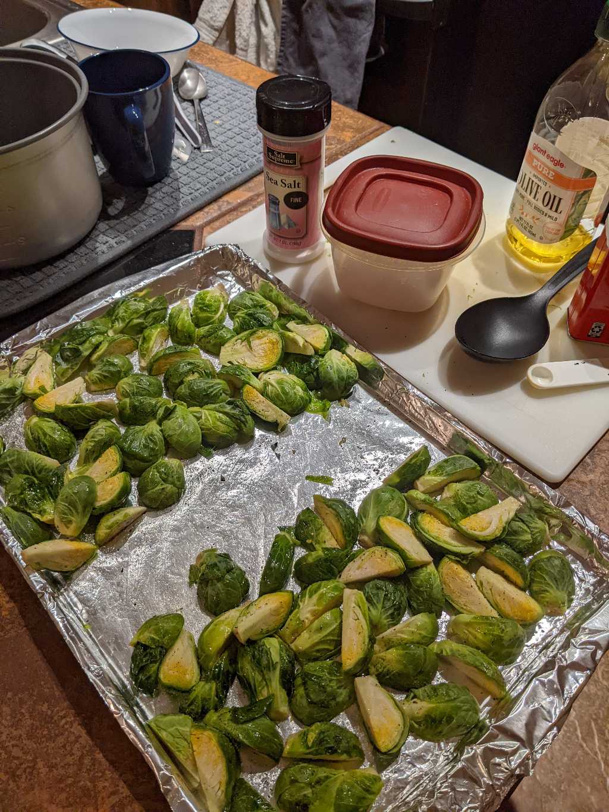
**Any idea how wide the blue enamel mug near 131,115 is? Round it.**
approx. 0.08 metres

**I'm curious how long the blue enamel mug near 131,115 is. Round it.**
approx. 0.12 metres

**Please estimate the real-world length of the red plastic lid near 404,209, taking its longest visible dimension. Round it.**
approx. 0.12 metres

